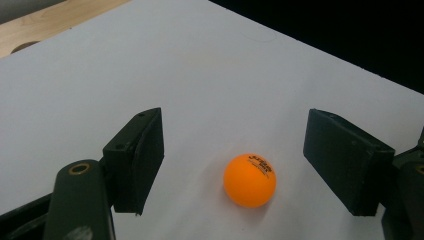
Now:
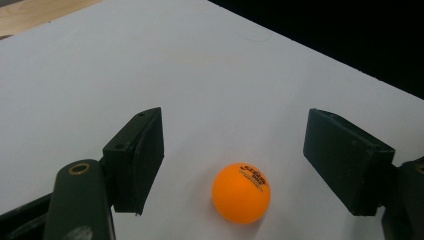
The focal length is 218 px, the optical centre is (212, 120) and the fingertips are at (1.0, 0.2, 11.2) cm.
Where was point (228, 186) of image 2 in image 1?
[238, 173]
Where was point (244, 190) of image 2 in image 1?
[252, 177]
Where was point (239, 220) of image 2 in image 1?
[248, 204]
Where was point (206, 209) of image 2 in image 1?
[217, 195]
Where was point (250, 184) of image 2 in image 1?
[258, 172]
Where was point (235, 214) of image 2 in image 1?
[244, 198]
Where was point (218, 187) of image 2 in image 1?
[229, 175]
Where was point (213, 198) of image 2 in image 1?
[224, 185]
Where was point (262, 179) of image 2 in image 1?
[268, 167]
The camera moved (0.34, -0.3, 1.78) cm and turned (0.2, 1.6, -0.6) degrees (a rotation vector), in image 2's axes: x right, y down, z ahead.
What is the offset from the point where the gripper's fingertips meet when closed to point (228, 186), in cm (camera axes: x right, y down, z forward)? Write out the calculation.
Same point in image 1: (238, 173)
Lens distortion: small
With the camera's turn undone = (238, 173) rotated by (-0.2, -1.6, 0.6) degrees = (231, 174)
Parallax in y = 174 - 186 = -12 px
Pixels from centre = 174 - 120 = 54 px
Depth = (focal length * move down - pixels from centre * move ahead) / parallax = (218 * (-0.3) - 54 * 1.78) / (-12) = (-65.4 - 96.12) / (-12) = -161.52 / (-12) = 13.5 cm
Right of the camera = (x - centre x) * depth / focal length = (228 - 212) * 13.5 / 218 = 1.0 cm
Down from the camera = (y - centre y) * depth / focal length = (186 - 120) * 13.5 / 218 = 4.1 cm
Offset = (right, down, depth) - fingertips = (1.0, 4.1, 13.5) - (1.0, 0.2, 11.2) = (0.0, 3.9, 2.3) cm
Would the fingertips close on that exact spot? no
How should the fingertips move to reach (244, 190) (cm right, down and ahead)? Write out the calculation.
Same point in image 1: (252, 177)
Lens distortion: small
With the camera's turn undone = (252, 177) rotated by (-0.2, -1.6, 0.6) degrees = (245, 178)
Parallax in y = 178 - 190 = -12 px
Pixels from centre = 178 - 120 = 58 px
Depth = (focal length * move down - pixels from centre * move ahead) / parallax = (218 * (-0.3) - 58 * 1.78) / (-12) = (-65.4 - 103.24) / (-12) = -168.64 / (-12) = 14.1 cm
Right of the camera = (x - centre x) * depth / focal length = (244 - 212) * 14.1 / 218 = 2.1 cm
Down from the camera = (y - centre y) * depth / focal length = (190 - 120) * 14.1 / 218 = 4.5 cm
Offset = (right, down, depth) - fingertips = (2.1, 4.5, 14.1) - (1.0, 0.2, 11.2) = (1.1, 4.3, 2.9) cm
Would the fingertips close on that exact spot? no
